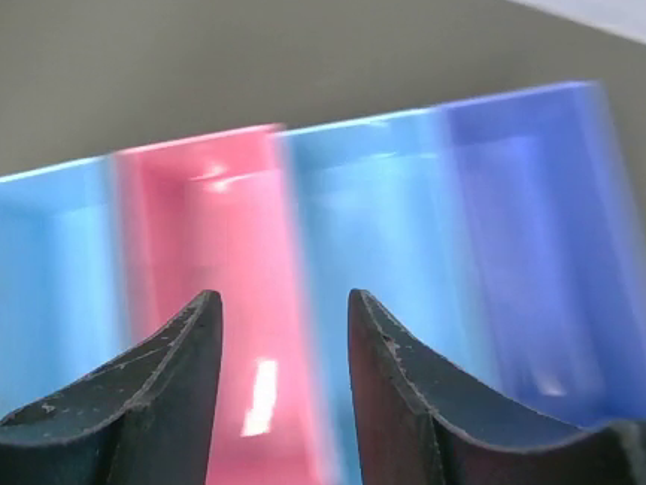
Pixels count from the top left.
Seen from the camera, the pink bin at <206, 226> lies at a depth of 33.9 centimetres.
The along-axis distance from the fingertips to the end light blue bin at <41, 300> works out to 9.3 centimetres.
